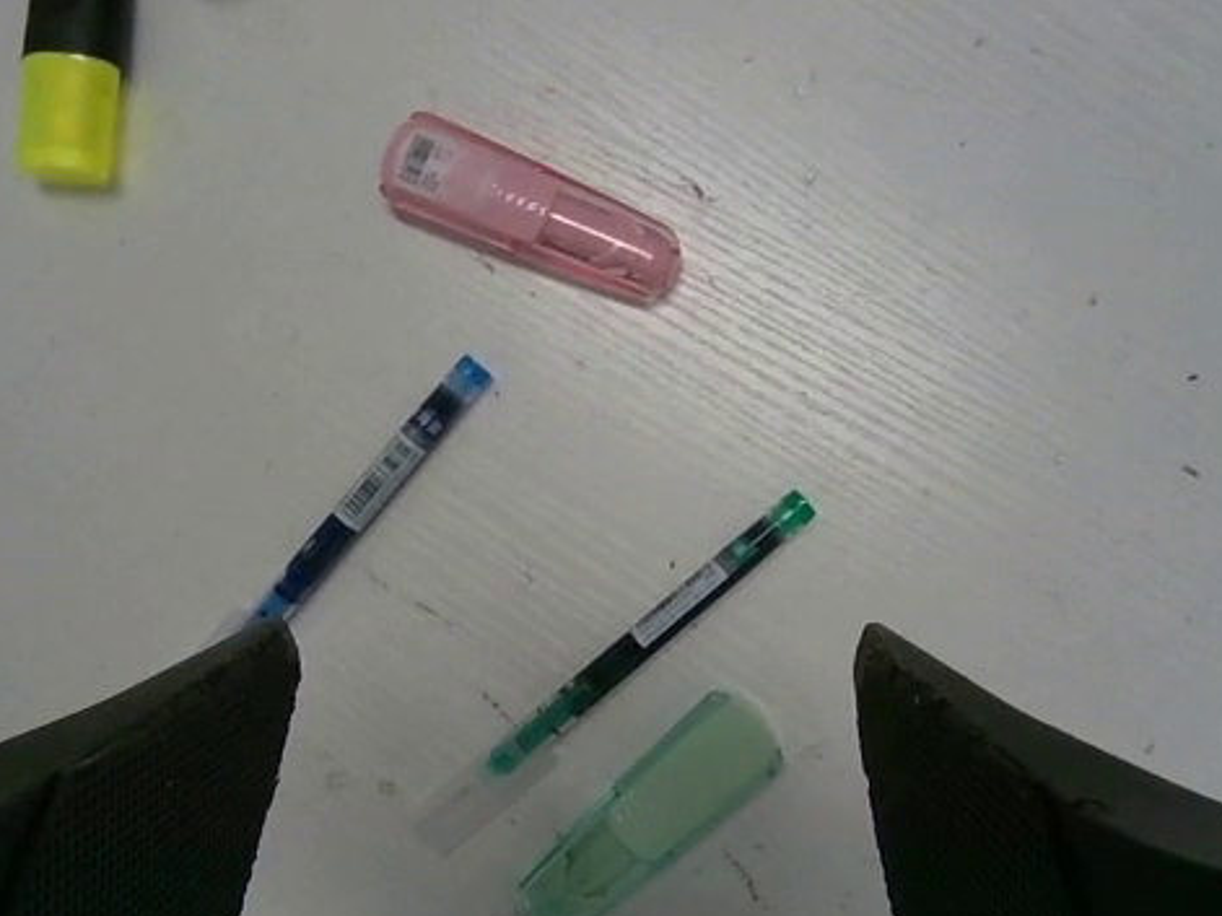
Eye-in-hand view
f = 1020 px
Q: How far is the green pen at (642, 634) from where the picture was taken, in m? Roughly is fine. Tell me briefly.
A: The estimated depth of the green pen at (642, 634) from the camera is 0.27 m.
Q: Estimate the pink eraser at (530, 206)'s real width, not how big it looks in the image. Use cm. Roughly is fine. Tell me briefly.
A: Measured across, the pink eraser at (530, 206) comes to 3 cm.
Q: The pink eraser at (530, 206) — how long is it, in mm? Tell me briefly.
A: The overall length of the pink eraser at (530, 206) works out to 88 mm.
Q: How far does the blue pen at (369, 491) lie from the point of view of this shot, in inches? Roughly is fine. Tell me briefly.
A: Seen from the camera, the blue pen at (369, 491) lies at a depth of 11 in.
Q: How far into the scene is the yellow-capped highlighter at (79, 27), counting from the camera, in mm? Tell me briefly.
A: From where the picture was taken, the yellow-capped highlighter at (79, 27) is about 284 mm away.
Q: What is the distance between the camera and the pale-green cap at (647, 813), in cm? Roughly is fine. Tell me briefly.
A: Along the camera's viewing axis, the pale-green cap at (647, 813) is 27 cm out.
